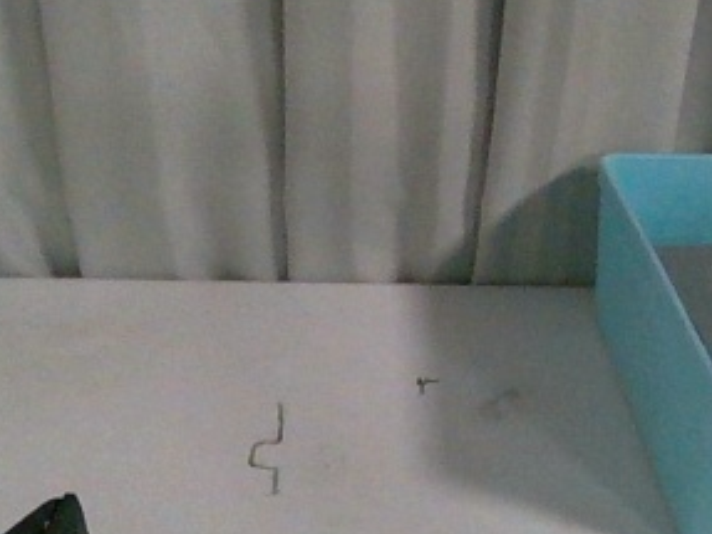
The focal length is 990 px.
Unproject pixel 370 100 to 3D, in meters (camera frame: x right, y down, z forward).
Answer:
(0.009, -0.095, 0.572)

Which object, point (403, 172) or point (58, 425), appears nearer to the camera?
point (58, 425)

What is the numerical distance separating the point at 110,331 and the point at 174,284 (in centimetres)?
6.3

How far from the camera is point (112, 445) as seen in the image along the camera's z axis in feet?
1.695

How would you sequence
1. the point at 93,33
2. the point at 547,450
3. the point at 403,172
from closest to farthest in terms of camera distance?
the point at 547,450, the point at 93,33, the point at 403,172

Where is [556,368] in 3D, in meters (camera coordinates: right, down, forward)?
(0.116, 0.059, 0.570)

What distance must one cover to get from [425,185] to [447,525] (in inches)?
8.92

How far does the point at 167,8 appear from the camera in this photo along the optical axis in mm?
550

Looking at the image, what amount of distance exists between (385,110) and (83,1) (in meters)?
0.177

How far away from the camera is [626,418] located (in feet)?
1.746

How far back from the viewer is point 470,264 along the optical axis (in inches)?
25.43

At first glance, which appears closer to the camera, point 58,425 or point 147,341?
point 58,425

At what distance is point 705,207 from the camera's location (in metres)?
0.599

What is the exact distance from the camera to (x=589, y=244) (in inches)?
24.87

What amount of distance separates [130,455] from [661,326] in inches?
10.78

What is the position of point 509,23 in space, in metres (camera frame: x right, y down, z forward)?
(0.085, -0.133, 0.548)

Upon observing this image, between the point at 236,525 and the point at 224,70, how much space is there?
0.258 metres

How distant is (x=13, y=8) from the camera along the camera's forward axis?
0.564m

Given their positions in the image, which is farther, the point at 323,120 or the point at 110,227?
the point at 110,227

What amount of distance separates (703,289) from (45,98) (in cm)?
38.9

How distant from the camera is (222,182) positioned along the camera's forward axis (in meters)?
0.615

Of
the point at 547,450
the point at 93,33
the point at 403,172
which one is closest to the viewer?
the point at 547,450

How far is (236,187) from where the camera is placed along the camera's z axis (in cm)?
61.7
